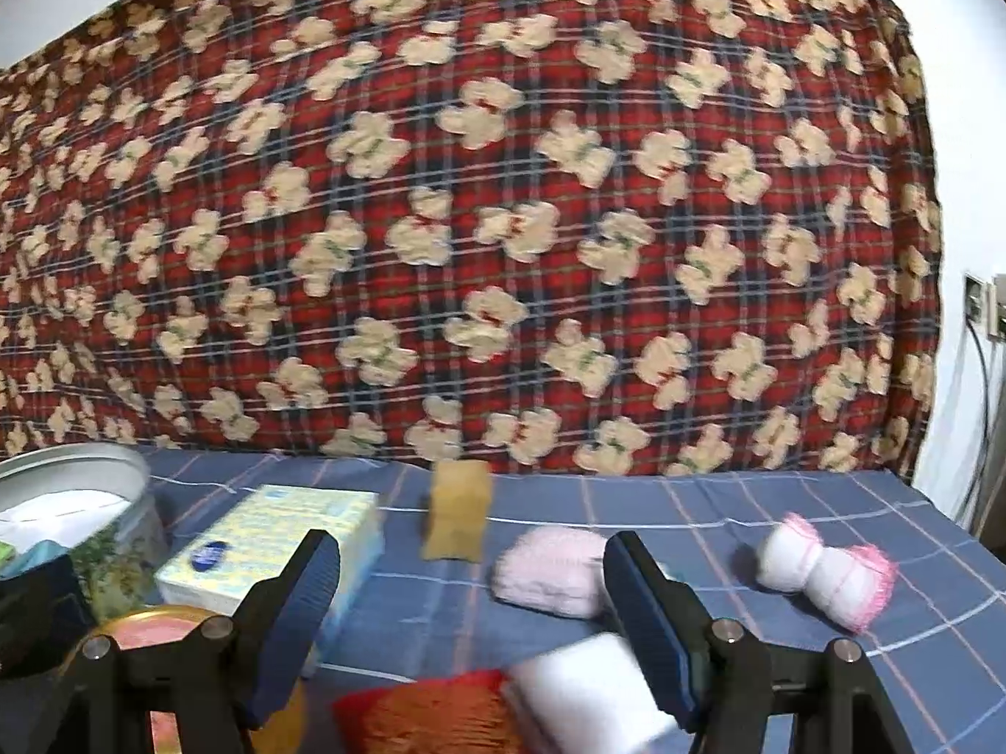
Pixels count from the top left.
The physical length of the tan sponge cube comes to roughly 3 in.
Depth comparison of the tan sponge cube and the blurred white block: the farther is the tan sponge cube.
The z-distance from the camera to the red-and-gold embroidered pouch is 5 in.
